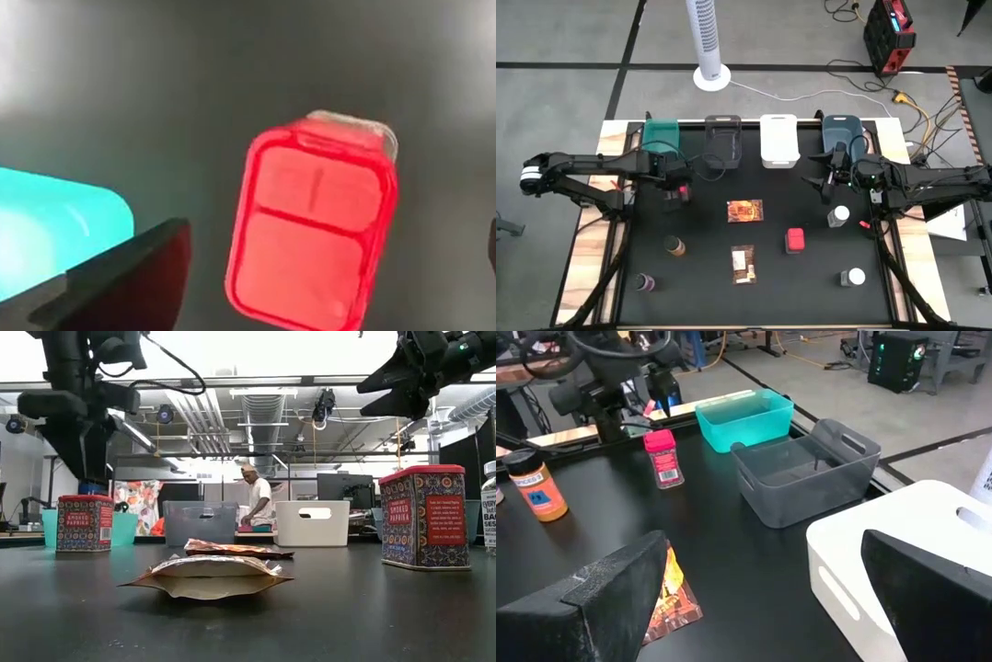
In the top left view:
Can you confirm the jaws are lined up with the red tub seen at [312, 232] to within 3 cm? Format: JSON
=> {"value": true}
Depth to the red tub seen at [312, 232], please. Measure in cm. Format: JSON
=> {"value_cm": 14}
